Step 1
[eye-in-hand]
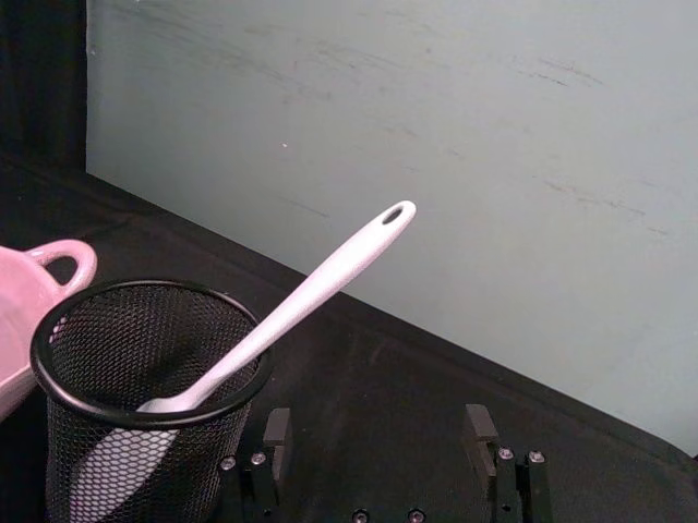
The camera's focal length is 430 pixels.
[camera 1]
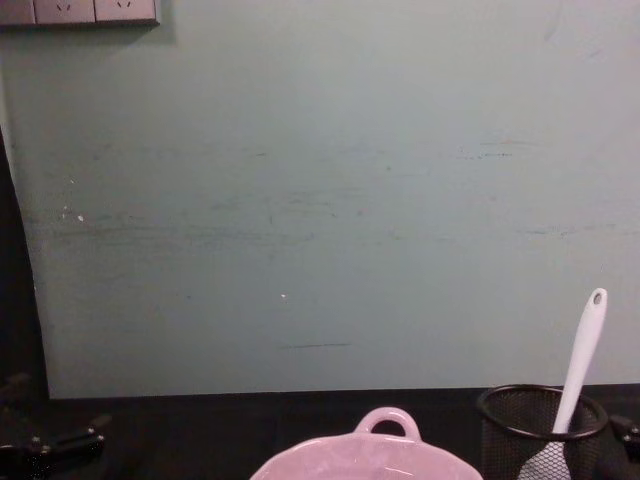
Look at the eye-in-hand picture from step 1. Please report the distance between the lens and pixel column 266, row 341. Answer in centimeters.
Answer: 17.1 centimeters
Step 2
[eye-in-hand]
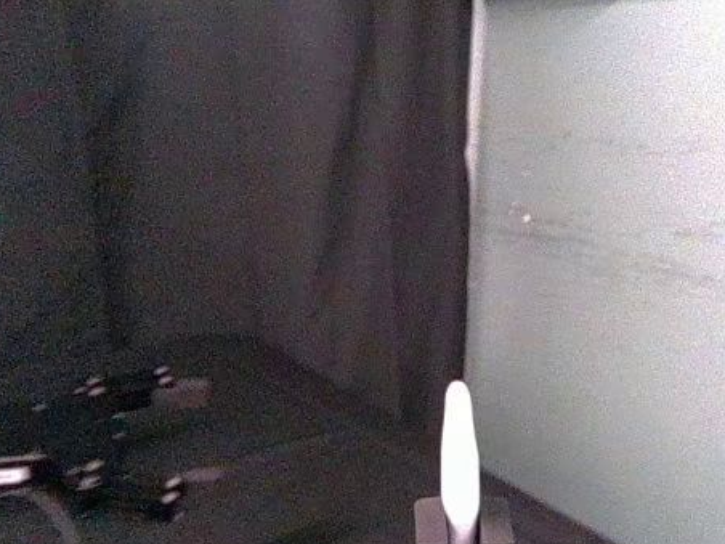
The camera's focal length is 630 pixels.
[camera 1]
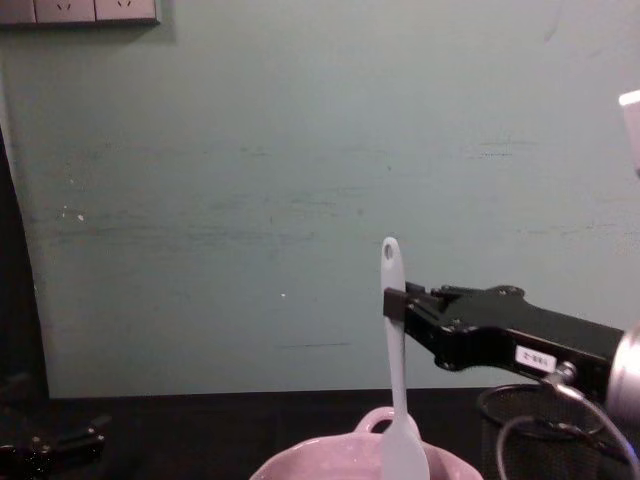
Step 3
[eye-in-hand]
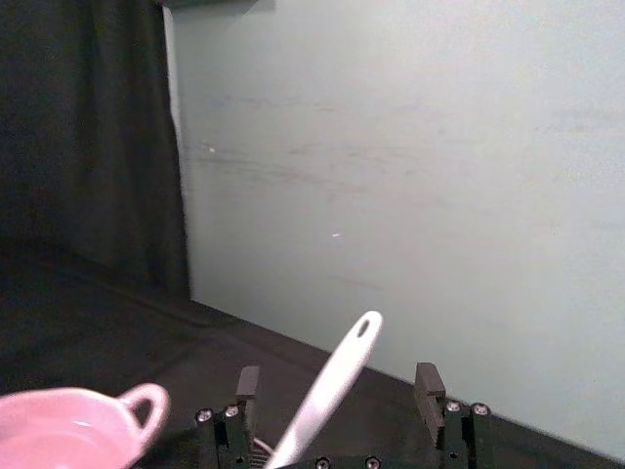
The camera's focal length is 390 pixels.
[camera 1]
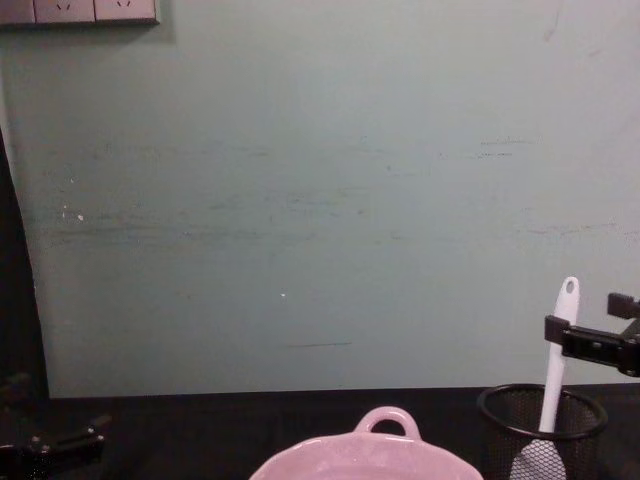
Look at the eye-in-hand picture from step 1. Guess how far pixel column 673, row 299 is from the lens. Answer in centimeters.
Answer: 64.4 centimeters
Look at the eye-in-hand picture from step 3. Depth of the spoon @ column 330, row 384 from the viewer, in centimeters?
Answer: 18.1 centimeters
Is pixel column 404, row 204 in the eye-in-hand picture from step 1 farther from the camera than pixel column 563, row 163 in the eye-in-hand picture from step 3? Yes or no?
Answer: No
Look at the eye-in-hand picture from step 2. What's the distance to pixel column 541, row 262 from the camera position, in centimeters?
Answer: 84.9 centimeters
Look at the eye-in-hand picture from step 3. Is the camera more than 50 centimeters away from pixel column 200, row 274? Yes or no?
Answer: Yes
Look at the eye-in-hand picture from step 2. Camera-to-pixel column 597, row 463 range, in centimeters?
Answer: 81.6 centimeters
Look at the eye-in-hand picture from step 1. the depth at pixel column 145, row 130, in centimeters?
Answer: 81.9 centimeters
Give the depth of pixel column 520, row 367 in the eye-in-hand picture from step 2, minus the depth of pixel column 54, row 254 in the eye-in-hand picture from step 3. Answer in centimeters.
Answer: 17.0 centimeters
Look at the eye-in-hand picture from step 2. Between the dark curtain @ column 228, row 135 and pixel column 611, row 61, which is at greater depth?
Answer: The dark curtain @ column 228, row 135
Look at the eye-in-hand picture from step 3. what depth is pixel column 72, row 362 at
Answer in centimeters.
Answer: 42.3 centimeters
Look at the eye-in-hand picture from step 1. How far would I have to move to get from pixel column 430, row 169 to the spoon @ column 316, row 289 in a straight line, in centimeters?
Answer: 55.4 centimeters
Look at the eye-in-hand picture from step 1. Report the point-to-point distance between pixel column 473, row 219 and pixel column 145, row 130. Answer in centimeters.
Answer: 63.3 centimeters
